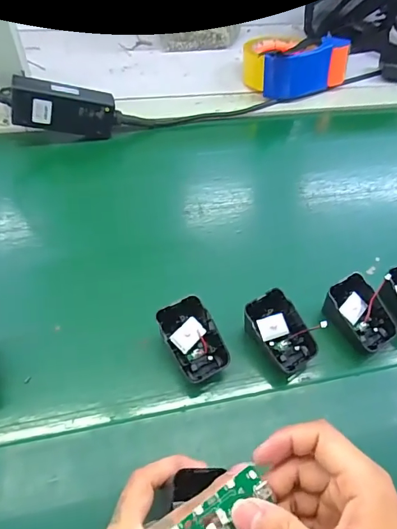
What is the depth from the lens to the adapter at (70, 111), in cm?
52.5
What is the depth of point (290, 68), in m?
0.613
